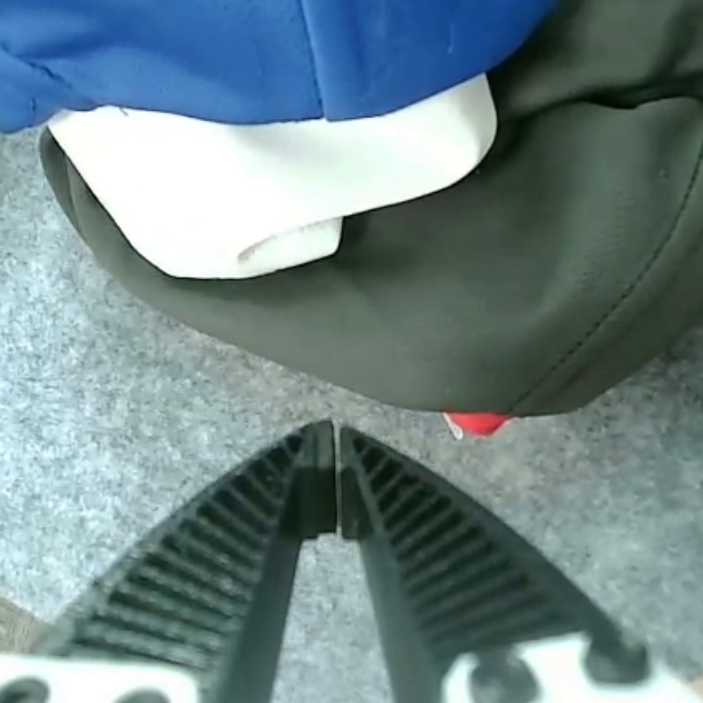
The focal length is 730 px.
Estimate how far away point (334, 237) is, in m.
0.16
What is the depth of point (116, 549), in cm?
23.7
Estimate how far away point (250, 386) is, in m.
0.22
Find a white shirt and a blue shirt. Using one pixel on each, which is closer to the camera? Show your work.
White shirt: at (266, 191), depth ≈ 15.0 cm
Blue shirt: at (234, 13), depth ≈ 11.6 cm
Compare the depths: 11.6 < 15.0
Answer: blue shirt
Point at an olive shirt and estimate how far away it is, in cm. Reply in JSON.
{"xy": [619, 239], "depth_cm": 14.7}
